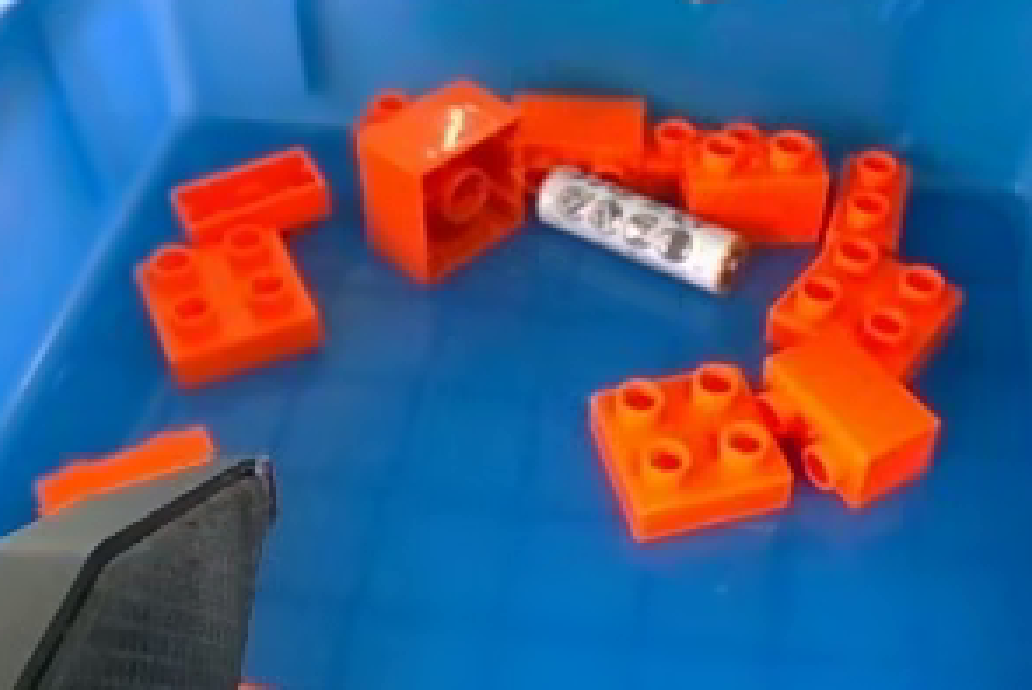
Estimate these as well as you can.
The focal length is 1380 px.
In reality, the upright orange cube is 3.4cm wide.
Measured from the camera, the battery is 28.6cm away.
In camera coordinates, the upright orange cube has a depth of 28.2cm.
